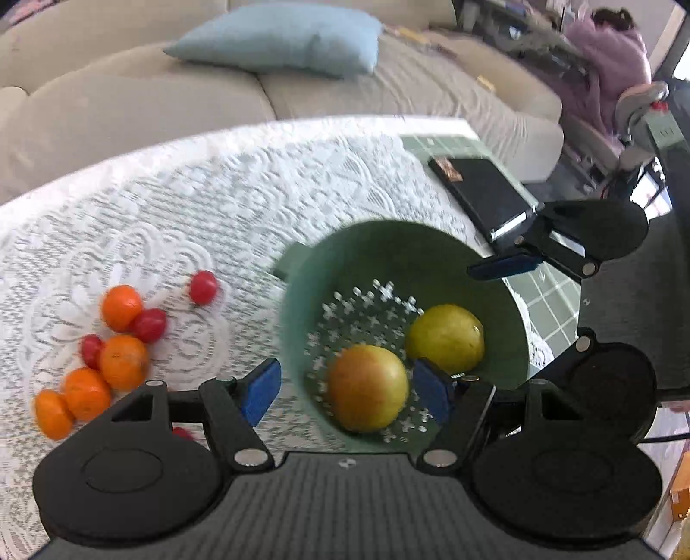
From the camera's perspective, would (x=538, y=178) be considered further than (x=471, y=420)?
Yes

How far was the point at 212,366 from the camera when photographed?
0.832ft

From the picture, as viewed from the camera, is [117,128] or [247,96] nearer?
[117,128]

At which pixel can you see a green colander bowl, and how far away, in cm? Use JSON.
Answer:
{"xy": [508, 340], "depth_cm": 24.8}

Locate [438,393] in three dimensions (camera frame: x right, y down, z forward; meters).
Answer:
(0.033, 0.038, 0.108)

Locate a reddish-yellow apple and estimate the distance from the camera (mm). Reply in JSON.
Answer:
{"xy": [366, 387], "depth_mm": 215}

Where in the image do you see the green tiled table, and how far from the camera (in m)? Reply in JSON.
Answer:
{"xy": [556, 297], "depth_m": 0.380}

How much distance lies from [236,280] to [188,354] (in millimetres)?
87

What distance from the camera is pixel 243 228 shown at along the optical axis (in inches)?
13.20

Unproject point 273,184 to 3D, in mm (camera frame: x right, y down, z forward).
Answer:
(-92, -128, 379)

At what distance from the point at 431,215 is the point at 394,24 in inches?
44.03

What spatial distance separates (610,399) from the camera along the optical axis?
0.285 ft

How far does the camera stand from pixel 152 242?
0.302 meters

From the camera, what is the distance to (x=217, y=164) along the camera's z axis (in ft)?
1.248

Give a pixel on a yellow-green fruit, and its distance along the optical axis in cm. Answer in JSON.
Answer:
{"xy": [446, 338], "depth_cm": 24.9}

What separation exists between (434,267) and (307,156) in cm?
24.9

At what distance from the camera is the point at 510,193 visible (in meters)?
0.460

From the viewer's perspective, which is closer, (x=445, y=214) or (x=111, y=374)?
(x=111, y=374)

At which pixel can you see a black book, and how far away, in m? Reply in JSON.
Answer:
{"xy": [482, 194], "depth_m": 0.439}

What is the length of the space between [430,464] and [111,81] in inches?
32.86

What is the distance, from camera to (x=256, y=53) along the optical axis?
500 mm

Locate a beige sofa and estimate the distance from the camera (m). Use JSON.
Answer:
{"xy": [130, 98], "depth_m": 0.432}

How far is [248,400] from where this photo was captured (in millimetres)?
101
